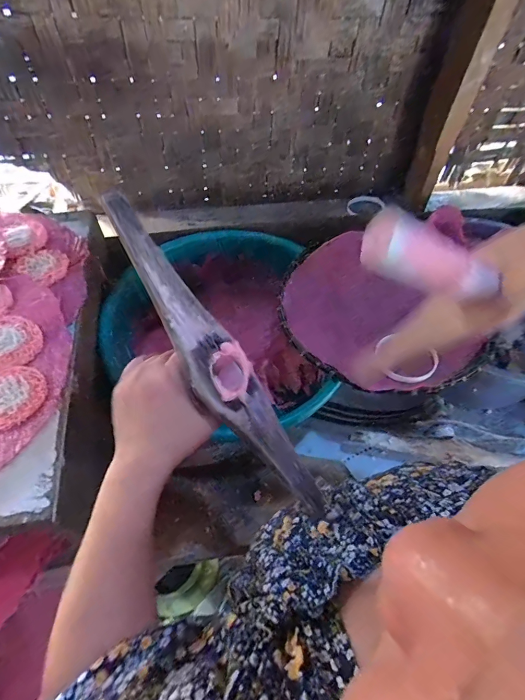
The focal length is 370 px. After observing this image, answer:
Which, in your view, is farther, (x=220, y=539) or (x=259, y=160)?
(x=259, y=160)

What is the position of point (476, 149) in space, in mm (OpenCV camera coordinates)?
(539, -504, 942)

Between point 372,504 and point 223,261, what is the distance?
0.57m

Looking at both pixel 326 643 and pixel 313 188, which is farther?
pixel 313 188

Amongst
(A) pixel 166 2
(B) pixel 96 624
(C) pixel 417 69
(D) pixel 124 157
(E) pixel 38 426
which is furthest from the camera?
(D) pixel 124 157

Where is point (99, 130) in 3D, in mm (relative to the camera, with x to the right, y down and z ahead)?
(-325, -439, 746)

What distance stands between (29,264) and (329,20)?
648mm

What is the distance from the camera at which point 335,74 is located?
717 millimetres

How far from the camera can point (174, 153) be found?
2.642 feet

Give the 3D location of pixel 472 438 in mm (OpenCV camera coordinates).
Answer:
(358, 151, 638)

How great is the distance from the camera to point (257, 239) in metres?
0.74

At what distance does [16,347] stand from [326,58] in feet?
2.33

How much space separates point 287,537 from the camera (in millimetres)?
322

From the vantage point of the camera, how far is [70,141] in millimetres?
756

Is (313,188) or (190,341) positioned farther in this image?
(313,188)

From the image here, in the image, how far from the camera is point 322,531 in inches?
12.52

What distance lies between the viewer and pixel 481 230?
0.77m

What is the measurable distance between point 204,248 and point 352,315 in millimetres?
344

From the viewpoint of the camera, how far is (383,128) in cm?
82.9

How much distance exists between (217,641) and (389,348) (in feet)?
1.39

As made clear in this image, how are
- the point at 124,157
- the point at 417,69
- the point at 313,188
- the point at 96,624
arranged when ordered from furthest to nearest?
1. the point at 313,188
2. the point at 124,157
3. the point at 417,69
4. the point at 96,624

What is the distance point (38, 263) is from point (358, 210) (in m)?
0.72

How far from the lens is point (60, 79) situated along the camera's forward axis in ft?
2.18
